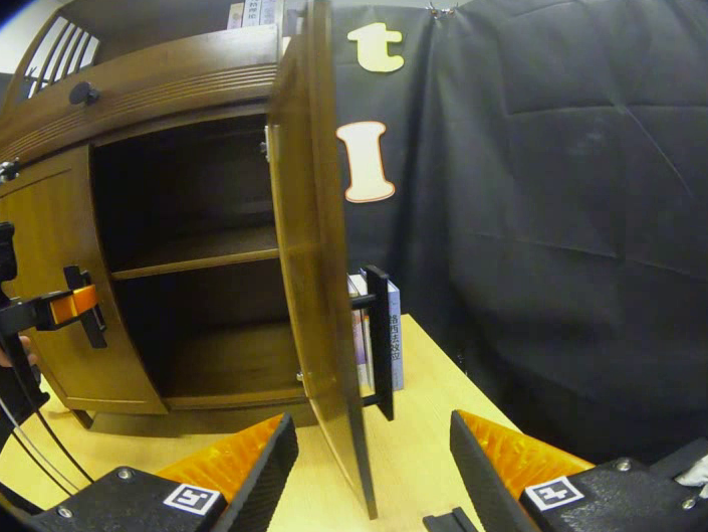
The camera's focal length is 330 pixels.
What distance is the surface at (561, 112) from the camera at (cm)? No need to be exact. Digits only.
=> 57
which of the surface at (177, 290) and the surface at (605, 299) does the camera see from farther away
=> surface at (177, 290)
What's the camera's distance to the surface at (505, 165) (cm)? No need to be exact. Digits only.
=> 75
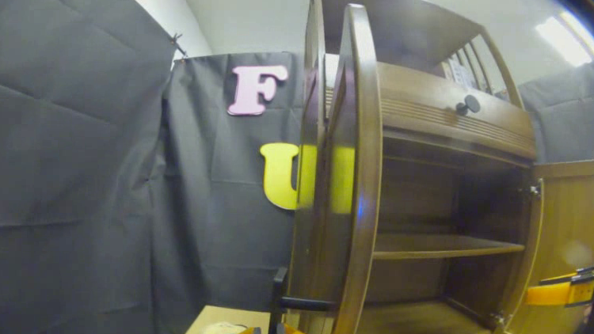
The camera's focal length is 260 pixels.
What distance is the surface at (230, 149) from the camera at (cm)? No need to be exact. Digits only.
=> 113
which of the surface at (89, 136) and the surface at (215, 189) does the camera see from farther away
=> surface at (215, 189)
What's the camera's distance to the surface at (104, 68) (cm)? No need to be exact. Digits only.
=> 76
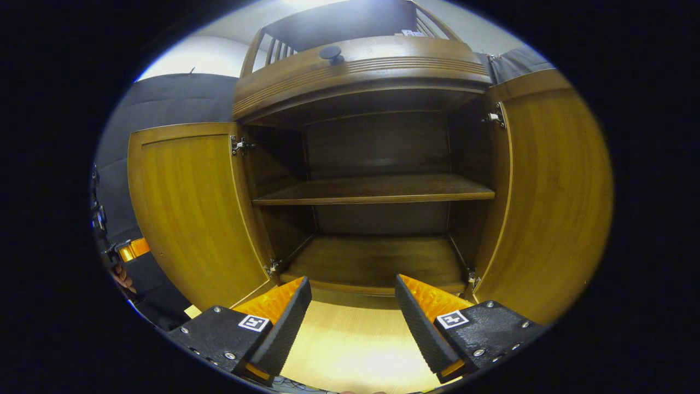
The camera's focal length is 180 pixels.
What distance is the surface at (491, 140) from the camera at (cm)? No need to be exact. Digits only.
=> 23
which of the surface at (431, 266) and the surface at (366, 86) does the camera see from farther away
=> surface at (431, 266)
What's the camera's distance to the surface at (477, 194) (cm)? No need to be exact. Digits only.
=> 26
